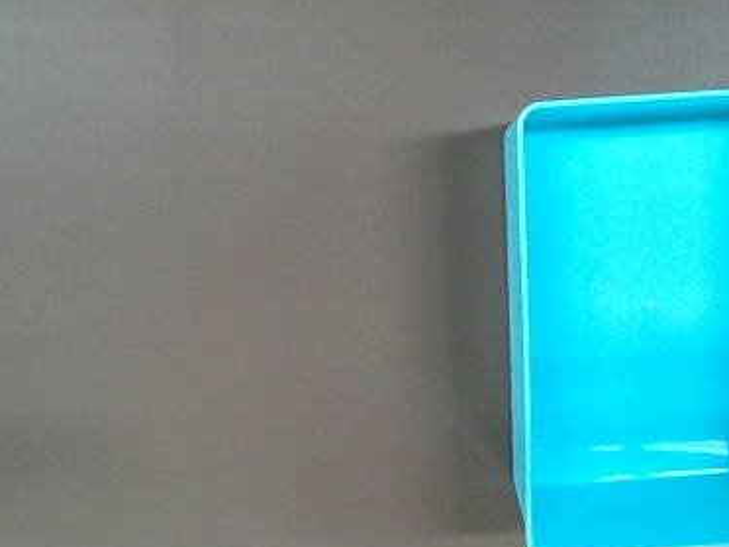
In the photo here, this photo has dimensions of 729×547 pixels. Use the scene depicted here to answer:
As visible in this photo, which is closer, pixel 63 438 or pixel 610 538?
pixel 610 538

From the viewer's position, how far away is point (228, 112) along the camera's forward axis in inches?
22.95

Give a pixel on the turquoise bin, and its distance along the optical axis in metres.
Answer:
[520,332], 0.541 metres

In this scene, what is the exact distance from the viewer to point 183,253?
1.971 ft

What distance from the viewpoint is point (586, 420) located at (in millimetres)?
626

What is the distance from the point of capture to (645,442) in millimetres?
628

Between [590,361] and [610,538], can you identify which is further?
[590,361]

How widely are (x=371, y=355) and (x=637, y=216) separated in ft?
0.778

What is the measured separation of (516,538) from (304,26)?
45.3 centimetres

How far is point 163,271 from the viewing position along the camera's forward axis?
603 millimetres

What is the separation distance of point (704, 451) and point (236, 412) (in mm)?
395

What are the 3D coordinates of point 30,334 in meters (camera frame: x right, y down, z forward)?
(-0.271, 0.050, 0.611)

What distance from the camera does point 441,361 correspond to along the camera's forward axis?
0.616m

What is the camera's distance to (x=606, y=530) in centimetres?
56.5

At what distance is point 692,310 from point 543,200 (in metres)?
0.153

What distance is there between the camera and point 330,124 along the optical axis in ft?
1.917

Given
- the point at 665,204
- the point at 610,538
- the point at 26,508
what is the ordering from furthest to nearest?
the point at 26,508 > the point at 665,204 > the point at 610,538

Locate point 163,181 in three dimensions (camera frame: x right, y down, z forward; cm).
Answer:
(-15.6, -7.1, 59.1)
